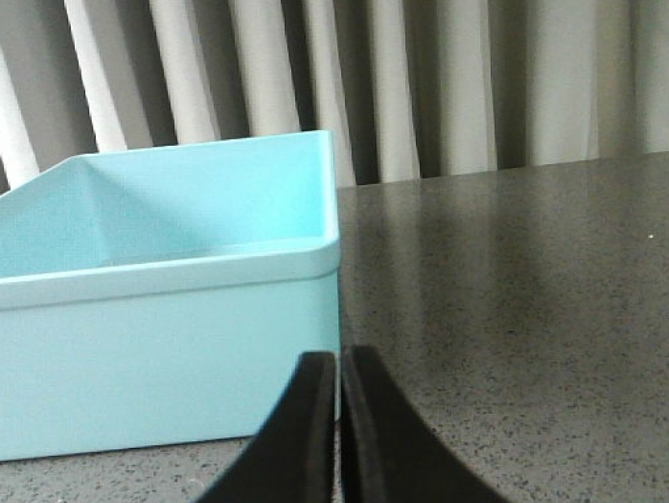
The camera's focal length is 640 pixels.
Q1. What's the extra depth of pixel (285, 230) beyond pixel (524, 455) in inches? No need to be exact. Say it as you would aloud.
A1. twelve inches

Q2. Pick the farther one: pixel (40, 357) or pixel (185, 150).
A2. pixel (185, 150)

Q3. Distance of pixel (63, 258) from the lens in inches? No need to be exact. Say it as you would aloud.
A3. twenty-one inches

Q4. please estimate depth for pixel (454, 120)
Use inches. No need to be exact. Say it as you would aloud.
A4. twenty-nine inches

Q5. Please tell me the depth of pixel (50, 360) as seen from the camera. Use inches. No need to be exact. Say it as you would aloud.
A5. twelve inches

Q6. How far would I have to move to get from pixel (454, 120) to pixel (185, 150) in a straight line in inches? No need to be exact. Say it as you would aloud.
A6. thirteen inches

Q7. How much is the distance from pixel (50, 360) to pixel (285, 230) in inches? No need to be exact. Say it as you would aloud.
A7. thirteen inches

